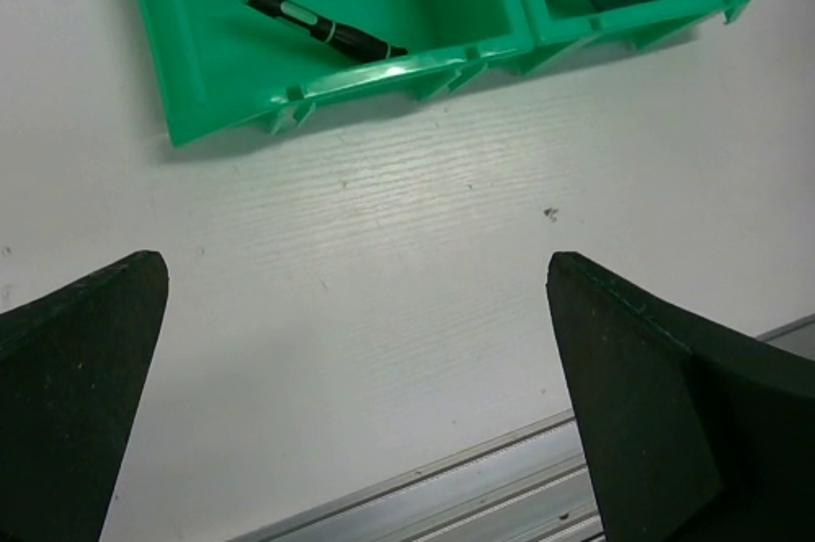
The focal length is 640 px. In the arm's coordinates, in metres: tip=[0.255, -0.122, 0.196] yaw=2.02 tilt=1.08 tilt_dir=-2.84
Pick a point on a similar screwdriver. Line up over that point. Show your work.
Similar screwdriver: at (360, 46)
Spot straight below the gripper: (274, 289)
Error right in the picture ≈ 0.042 m
Error up in the picture ≈ 0.130 m
Picture right, in the arm's axes = (cos(yaw), sin(yaw)) = (cos(2.02), sin(2.02)) = (-0.434, 0.901)
Picture up, in the arm's axes = (-sin(yaw), cos(yaw)) = (-0.901, -0.434)
Move = error right × picture right + error up × picture up = 0.042 × (-0.434, 0.901) + 0.130 × (-0.901, -0.434) = (-0.135, -0.019) m
Target = tip + move = (0.255, -0.122) + (-0.135, -0.019) = (0.120, -0.141) m
Distance to move = √((-0.135)² + (-0.019)²) = 0.136 m
Already lined up (within 0.02 m)? 0.136 ≥ 0.02, so no
